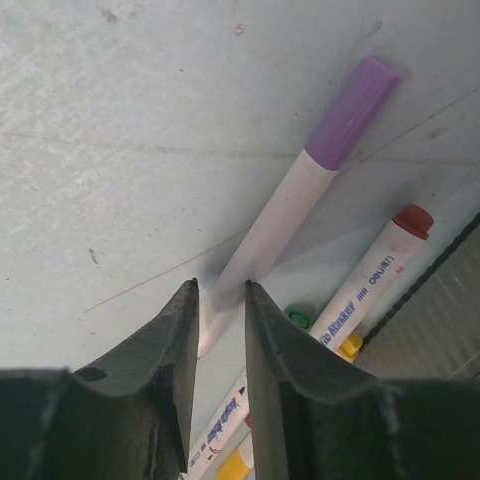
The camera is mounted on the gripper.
**gripper axis vs the purple-capped marker seen at (x=370, y=85): inside 4.1 centimeters? True or false?**
false

**how far ahead along the gripper direction is the purple-capped marker seen at (x=370, y=85)
Measure in centimetres. Reply in plain English.**
That'd be 2.5 centimeters.

